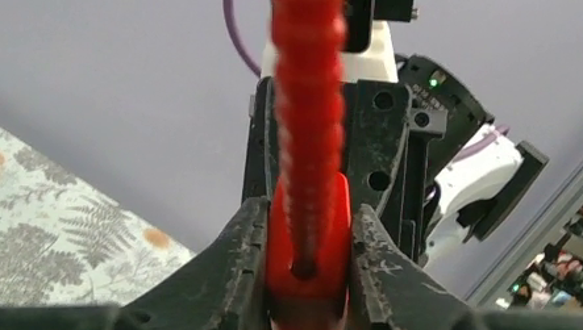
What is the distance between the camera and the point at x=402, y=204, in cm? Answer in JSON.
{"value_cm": 21.4}
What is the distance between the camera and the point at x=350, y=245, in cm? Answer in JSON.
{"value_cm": 11.8}
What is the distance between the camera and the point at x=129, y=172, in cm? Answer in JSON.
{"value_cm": 86.1}
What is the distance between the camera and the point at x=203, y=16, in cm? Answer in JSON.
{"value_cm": 78.3}
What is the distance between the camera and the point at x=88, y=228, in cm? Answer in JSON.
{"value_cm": 74.9}
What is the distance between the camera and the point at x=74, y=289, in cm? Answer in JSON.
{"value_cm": 64.2}
